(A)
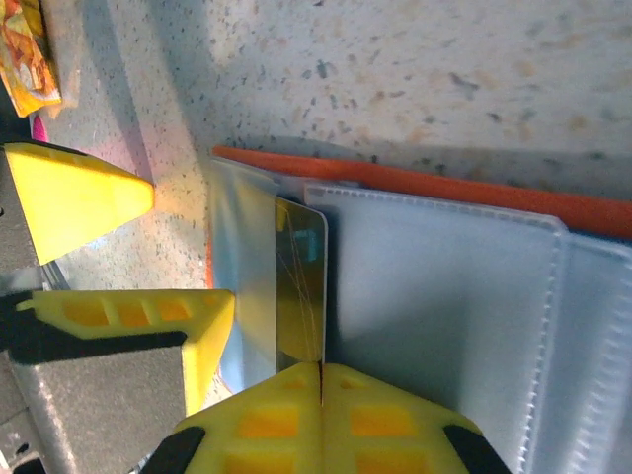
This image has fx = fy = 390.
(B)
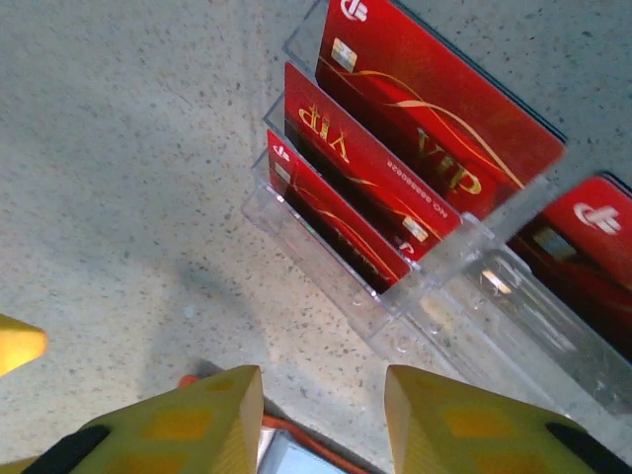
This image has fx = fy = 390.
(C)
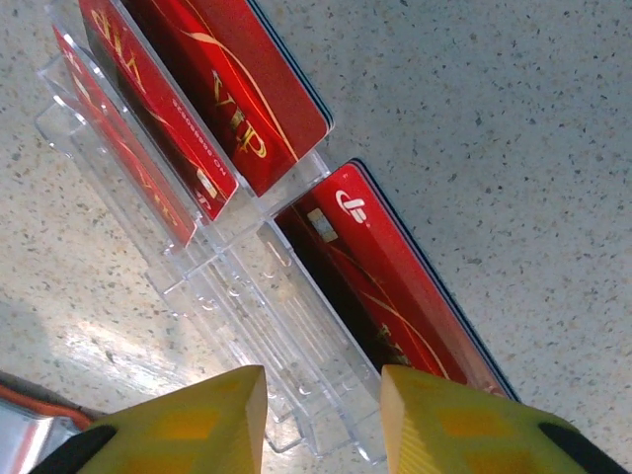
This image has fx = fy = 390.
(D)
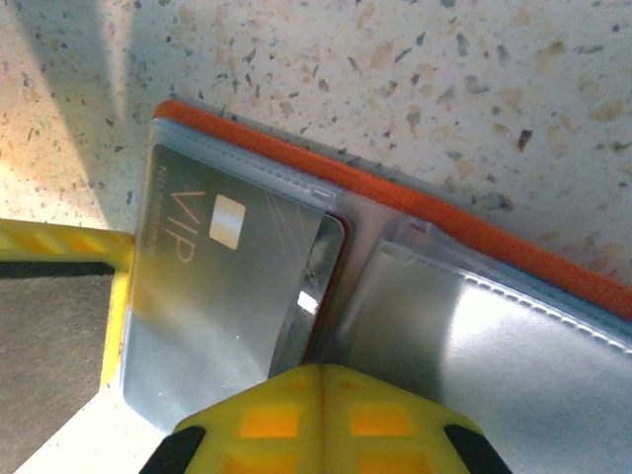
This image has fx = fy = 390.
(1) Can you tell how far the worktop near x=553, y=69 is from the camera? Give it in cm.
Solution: approximately 6.4 cm
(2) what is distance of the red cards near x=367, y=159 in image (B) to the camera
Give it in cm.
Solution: approximately 14.4 cm
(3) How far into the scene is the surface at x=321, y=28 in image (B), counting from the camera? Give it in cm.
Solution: approximately 23.1 cm
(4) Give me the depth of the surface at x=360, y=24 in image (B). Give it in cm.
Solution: approximately 12.0 cm
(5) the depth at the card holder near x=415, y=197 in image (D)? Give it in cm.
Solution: approximately 7.7 cm
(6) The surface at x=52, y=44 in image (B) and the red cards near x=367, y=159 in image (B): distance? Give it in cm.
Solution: approximately 28.9 cm
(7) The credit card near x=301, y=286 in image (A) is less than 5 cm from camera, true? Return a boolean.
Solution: false
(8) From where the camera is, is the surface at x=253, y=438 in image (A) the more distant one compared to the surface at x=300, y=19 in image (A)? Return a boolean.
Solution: false
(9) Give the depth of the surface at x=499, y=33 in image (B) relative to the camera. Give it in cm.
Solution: approximately 20.3 cm
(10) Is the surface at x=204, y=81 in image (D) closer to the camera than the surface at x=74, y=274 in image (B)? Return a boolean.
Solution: true
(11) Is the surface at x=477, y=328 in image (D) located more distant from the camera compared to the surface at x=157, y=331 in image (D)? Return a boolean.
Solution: false
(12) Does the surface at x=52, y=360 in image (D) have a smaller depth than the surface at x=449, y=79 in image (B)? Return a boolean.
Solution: true
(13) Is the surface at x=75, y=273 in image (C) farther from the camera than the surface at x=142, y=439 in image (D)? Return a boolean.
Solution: true
